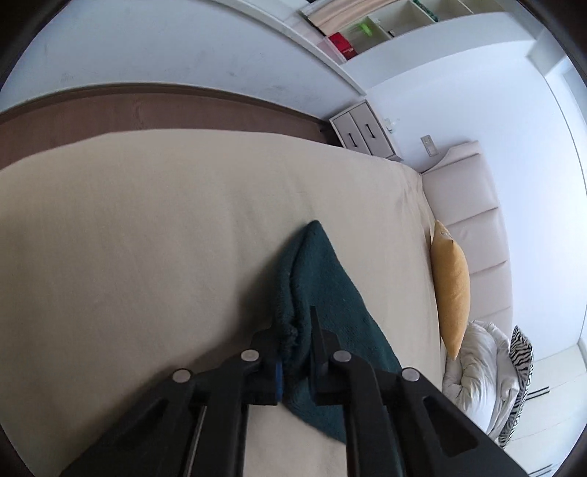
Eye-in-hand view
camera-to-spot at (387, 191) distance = 14.9 inches.
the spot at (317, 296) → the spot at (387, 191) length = 12.6 inches.
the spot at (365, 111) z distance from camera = 51.1 inches.
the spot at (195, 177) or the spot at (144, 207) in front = The spot at (144, 207).
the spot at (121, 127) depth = 19.5 inches.
